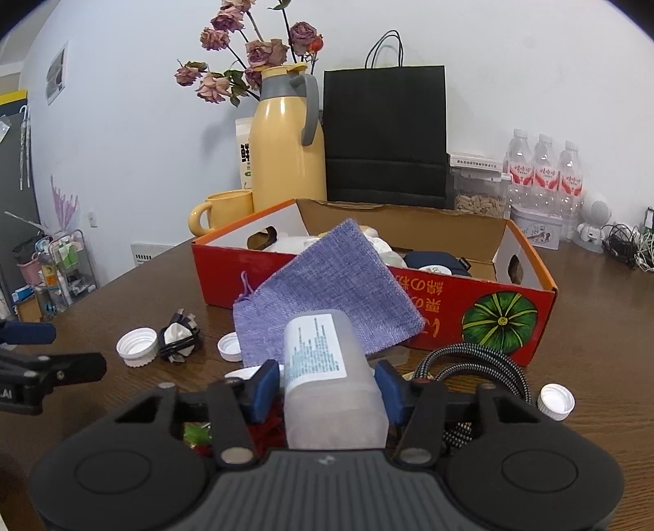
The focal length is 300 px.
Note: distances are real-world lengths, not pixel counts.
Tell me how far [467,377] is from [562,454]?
0.557ft

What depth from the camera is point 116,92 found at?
80.7 centimetres

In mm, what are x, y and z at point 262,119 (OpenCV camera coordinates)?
(-112, -302, 452)

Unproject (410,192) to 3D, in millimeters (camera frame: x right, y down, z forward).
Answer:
(161, -198, 552)

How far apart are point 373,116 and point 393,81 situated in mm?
84

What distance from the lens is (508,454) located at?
5.0 centimetres

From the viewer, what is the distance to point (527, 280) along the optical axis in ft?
0.782

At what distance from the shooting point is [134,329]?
0.279 m

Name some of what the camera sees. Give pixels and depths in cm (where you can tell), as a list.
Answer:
- red box (450, 311): 20.9 cm
- purple cloth pouch (327, 286): 23.1 cm
- desk (630, 408)
- braided cable (482, 368)
- translucent bottle (327, 368): 12.2 cm

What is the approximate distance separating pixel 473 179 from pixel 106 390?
1.998 feet

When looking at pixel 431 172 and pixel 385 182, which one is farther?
pixel 385 182

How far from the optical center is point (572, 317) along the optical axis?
26.2 cm

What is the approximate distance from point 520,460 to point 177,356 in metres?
0.248

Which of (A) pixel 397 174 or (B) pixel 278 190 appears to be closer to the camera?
(B) pixel 278 190

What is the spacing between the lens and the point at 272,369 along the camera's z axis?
119 millimetres

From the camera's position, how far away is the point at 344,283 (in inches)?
8.80

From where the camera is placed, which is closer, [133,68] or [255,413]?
[255,413]

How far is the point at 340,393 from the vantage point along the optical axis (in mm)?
106
